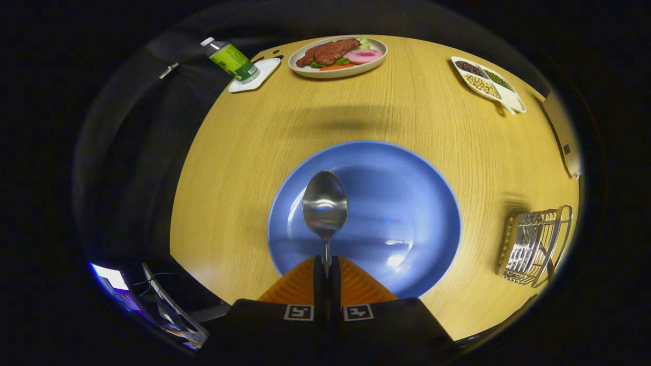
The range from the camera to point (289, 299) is 7 centimeters.
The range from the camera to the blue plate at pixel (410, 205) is 17 centimeters.
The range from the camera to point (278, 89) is 30 centimeters.
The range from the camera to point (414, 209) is 17 centimeters.
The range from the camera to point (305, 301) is 7 centimeters.
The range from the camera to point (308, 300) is 7 centimeters.
